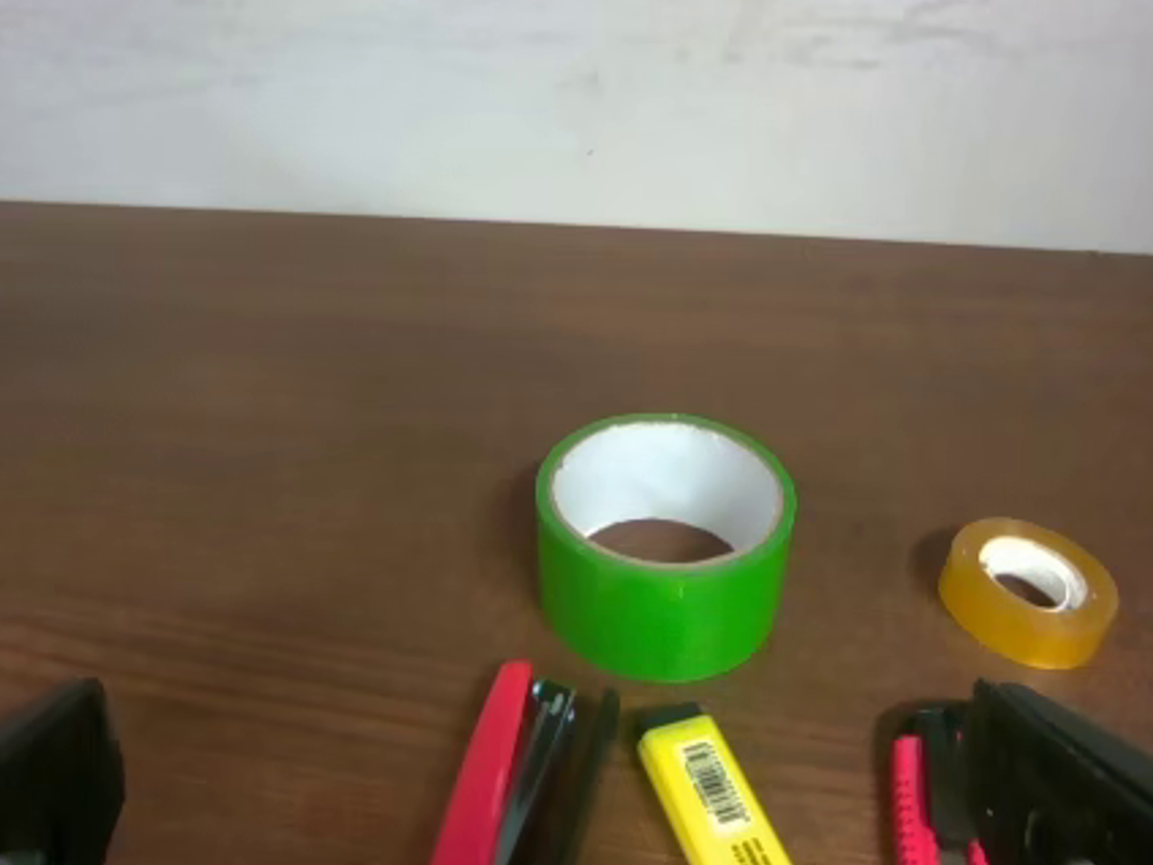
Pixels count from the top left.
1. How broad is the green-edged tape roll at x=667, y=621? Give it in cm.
8.0
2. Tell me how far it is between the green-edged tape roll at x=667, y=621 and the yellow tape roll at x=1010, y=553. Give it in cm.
14.1
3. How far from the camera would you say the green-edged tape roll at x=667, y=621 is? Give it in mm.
279
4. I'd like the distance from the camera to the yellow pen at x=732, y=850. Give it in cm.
23.1
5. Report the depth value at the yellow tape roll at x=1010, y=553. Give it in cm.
32.4
